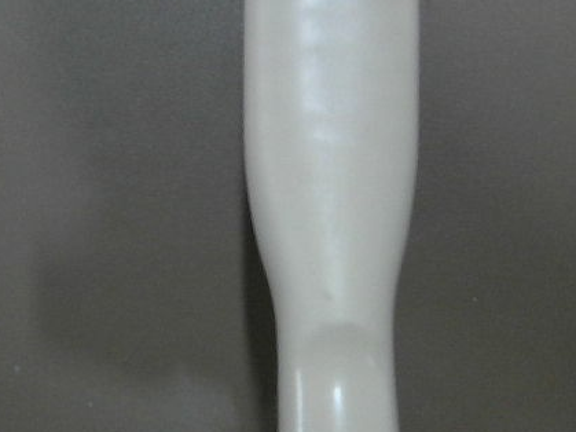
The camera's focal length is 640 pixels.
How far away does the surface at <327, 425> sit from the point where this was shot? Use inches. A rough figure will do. Somewhere near 5 inches.
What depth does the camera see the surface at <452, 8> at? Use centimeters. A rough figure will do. 21 centimeters.
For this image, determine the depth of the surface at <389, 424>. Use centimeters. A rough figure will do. Looks like 12 centimeters.
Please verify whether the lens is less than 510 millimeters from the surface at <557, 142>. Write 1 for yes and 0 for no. 1
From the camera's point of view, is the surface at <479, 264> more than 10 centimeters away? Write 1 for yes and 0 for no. 1
